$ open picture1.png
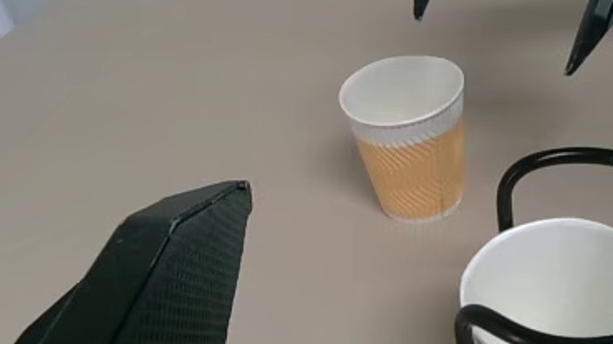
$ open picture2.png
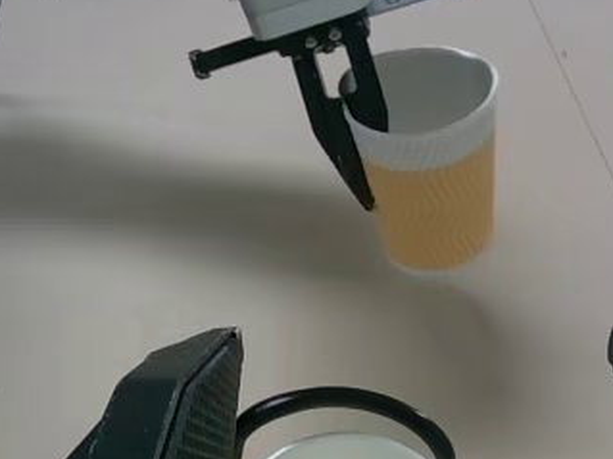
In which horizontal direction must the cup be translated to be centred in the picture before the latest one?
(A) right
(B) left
B
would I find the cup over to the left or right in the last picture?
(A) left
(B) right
B
